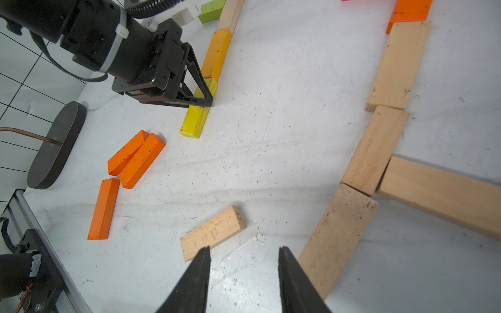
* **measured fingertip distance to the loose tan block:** 4.0 in
